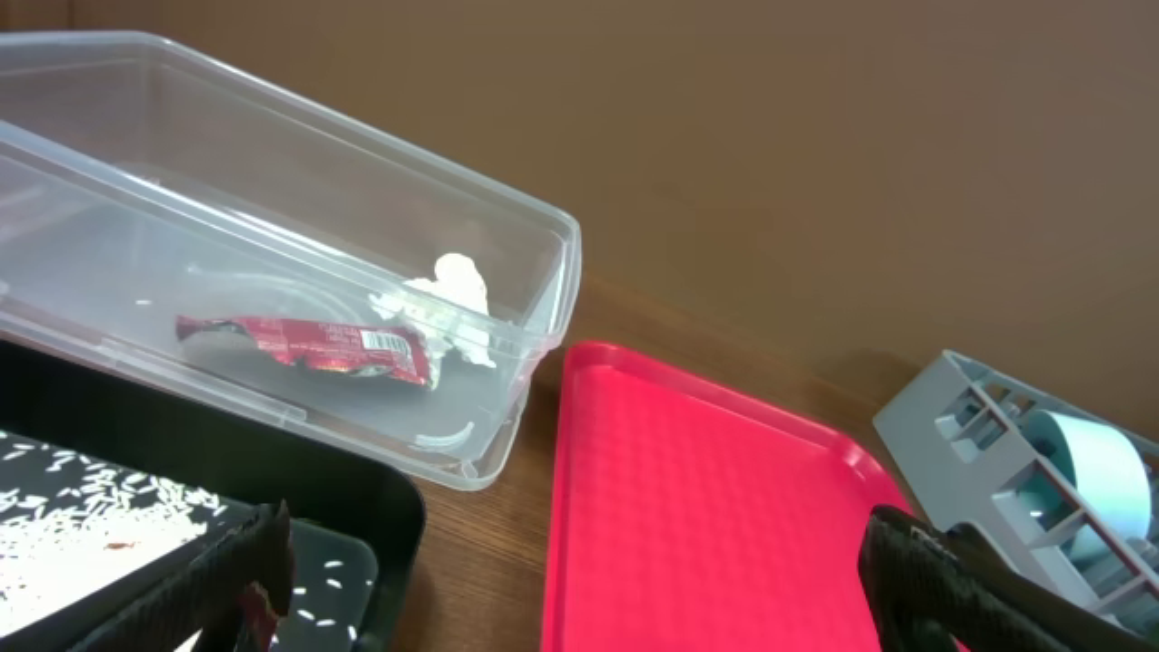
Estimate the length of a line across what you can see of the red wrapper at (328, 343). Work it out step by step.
Physical size ≈ 12.1 cm
Edge pixels: (178, 320), (427, 359)
Size in the image = √((427 − 178)² + (359 − 320)²) = 252 px
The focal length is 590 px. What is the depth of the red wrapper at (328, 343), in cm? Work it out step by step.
Depth = focal length × physical size ÷ size in the image = 590 × 12.1 ÷ 252 = 28.3 cm
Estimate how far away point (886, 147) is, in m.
0.542
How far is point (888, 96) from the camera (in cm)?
52.2
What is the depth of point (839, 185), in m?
0.563
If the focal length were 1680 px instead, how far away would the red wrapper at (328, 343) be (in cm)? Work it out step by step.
Depth = focal length × physical size ÷ size in the image = 1680 × 12.1 ÷ 252 = 80.7 cm
